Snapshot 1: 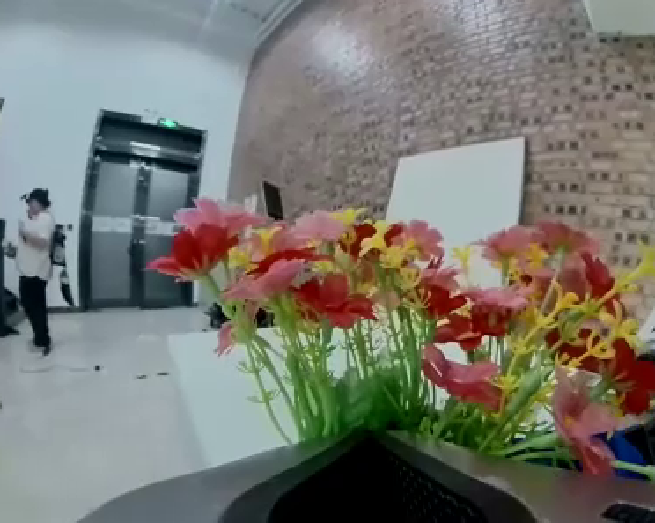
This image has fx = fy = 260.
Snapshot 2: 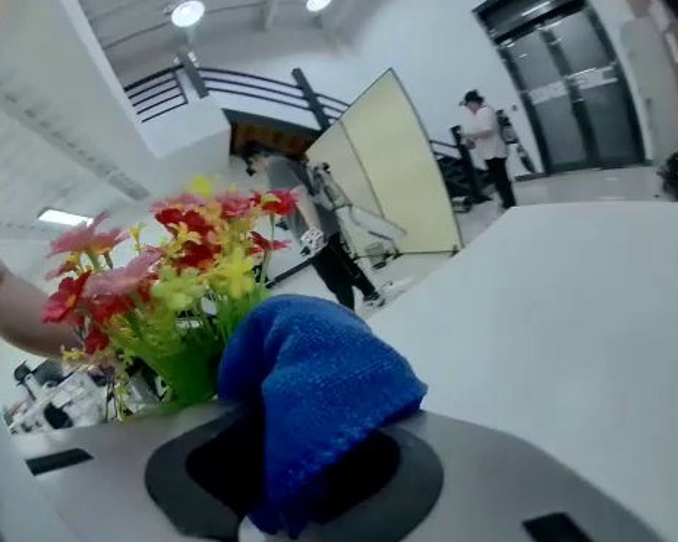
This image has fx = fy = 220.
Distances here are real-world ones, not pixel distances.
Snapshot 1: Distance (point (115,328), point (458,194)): 13.7 feet.
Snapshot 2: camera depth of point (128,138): 4.7 feet.
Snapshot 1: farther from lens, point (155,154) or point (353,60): Point (155,154).
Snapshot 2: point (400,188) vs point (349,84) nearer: Point (400,188).
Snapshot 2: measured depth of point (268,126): 10.1 feet.
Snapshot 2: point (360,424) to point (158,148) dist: 11.5 feet.
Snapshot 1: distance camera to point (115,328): 10.2 feet.
